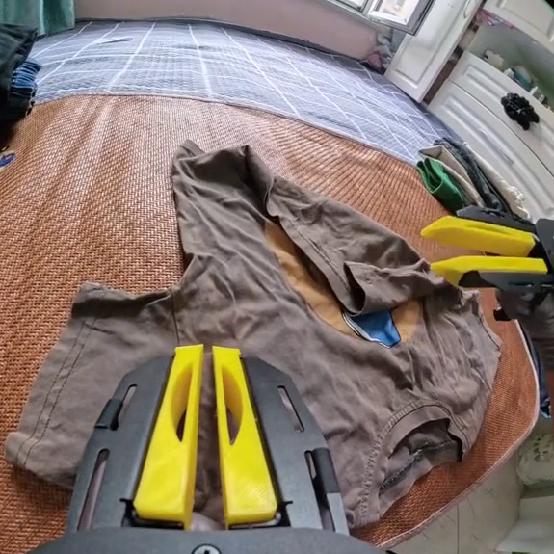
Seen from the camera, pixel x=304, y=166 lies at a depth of 141 cm.
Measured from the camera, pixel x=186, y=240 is 79 cm away.
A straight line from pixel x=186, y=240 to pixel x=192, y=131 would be 78 cm long.
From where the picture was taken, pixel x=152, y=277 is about 68 cm away.
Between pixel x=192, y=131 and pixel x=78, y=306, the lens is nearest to pixel x=78, y=306.
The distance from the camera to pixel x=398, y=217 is 152 cm.
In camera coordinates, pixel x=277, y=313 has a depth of 77 cm.
